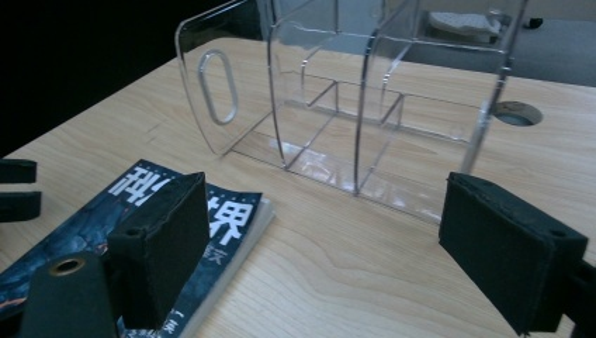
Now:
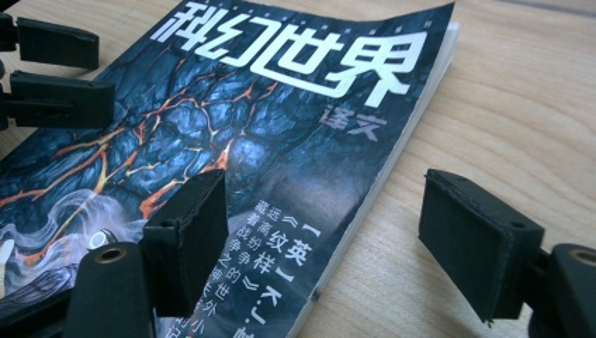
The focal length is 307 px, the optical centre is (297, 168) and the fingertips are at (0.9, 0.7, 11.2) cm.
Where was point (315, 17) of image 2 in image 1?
[208, 184]
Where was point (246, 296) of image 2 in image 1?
out of view
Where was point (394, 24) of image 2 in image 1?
[242, 196]
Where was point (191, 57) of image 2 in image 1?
[132, 207]
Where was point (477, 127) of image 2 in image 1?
[278, 253]
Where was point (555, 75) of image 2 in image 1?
[320, 223]
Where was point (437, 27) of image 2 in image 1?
[256, 203]
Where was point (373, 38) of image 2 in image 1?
[232, 202]
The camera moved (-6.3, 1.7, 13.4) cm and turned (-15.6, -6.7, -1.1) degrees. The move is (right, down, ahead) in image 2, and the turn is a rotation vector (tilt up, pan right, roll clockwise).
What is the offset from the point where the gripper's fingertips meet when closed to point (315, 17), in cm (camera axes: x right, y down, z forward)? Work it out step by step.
Match in image 1: (208, 184)
Lens distortion: small
Corrected for the turn = (208, 184) rotated by (15.6, 6.7, 1.1) degrees = (245, 99)
Disparity in y = 99 - 17 = 82 px
Pixels from centre = 99 - 168 = -69 px
Depth = (focal length * move down - pixels from centre * move ahead) / disparity = (307 * 1.7 - (-69) * 13.4) / 82 = (521.9 - (-924.6)) / 82 = 1446.5 / 82 = 17.6 cm
Right of the camera = (x - centre x) * depth / focal length = (315 - 297) * 17.6 / 307 = 1.0 cm
Down from the camera = (y - centre y) * depth / focal length = (17 - 168) * 17.6 / 307 = -8.7 cm
From the fingertips = (right, down, depth) - fingertips = (1.0, -8.7, 17.6) - (0.9, 0.7, 11.2) = (0.1, -9.4, 6.4) cm
Would the fingertips close on that exact spot? no
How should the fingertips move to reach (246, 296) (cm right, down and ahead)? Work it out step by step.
Match in image 1: out of view, so can't triangulate
Depth: about 10.4 cm
Right of the camera = (x - centre x) * depth / focal length = (246 - 297) * 10.4 / 307 = -1.7 cm
Down from the camera = (y - centre y) * depth / focal length = (296 - 168) * 10.4 / 307 = 4.3 cm
From the fingertips = (right, down, depth) - fingertips = (-1.7, 4.3, 10.4) - (0.9, 0.7, 11.2) = (-2.6, 3.6, -0.8) cm
Would the fingertips close on that exact spot? no
